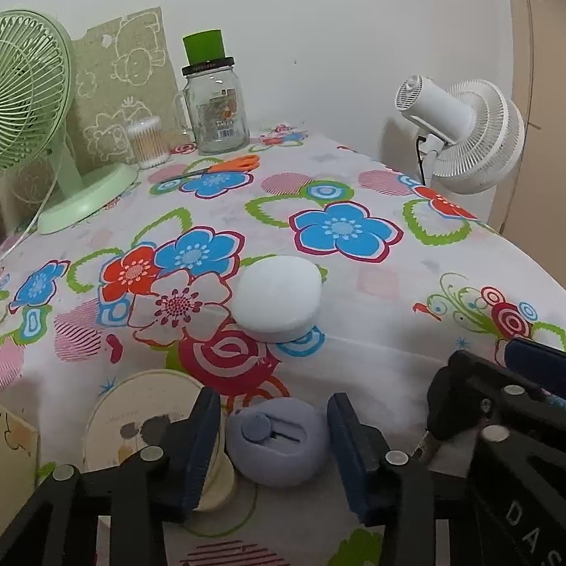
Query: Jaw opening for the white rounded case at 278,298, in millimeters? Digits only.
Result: 46
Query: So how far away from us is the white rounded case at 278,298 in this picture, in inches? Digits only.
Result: 6.0
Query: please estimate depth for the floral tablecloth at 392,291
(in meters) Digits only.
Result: 0.169
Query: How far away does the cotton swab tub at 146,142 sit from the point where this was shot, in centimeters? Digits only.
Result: 37.6
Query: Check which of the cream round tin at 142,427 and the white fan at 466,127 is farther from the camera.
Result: white fan
